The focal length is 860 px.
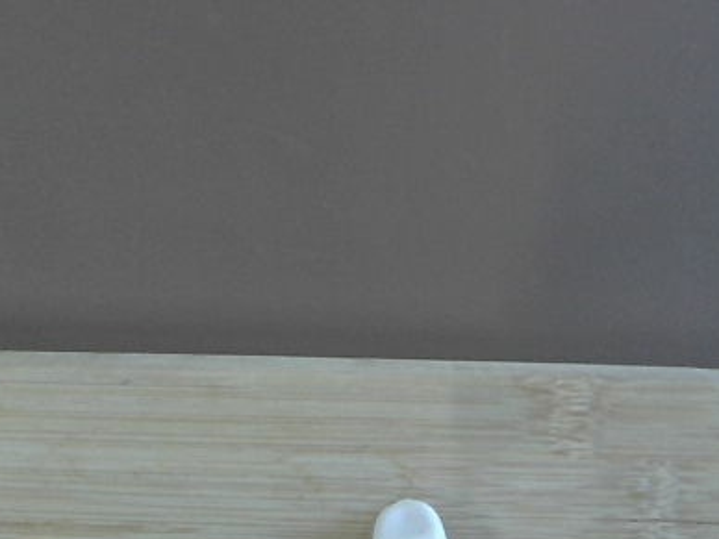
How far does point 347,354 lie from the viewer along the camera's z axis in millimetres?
222

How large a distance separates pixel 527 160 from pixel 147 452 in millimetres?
117

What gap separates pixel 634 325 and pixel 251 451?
0.101 meters

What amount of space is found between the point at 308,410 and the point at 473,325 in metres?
0.047

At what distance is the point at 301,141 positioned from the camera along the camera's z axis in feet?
0.718

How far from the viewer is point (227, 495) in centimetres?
20.9

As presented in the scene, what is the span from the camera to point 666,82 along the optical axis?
0.215m

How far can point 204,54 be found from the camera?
0.715 ft

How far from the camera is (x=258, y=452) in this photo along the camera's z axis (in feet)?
0.684

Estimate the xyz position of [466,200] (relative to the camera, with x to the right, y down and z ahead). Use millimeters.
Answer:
(27, -18, 219)

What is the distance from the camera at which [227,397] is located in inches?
8.19

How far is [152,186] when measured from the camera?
22.1 cm

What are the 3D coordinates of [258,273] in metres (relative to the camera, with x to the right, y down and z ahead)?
(-0.026, 0.001, 0.221)

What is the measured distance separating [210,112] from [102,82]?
28 millimetres

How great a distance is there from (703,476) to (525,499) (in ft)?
0.140

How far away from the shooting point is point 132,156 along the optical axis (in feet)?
0.723

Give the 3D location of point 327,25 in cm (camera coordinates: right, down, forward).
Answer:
(-0.8, -6.2, 21.6)
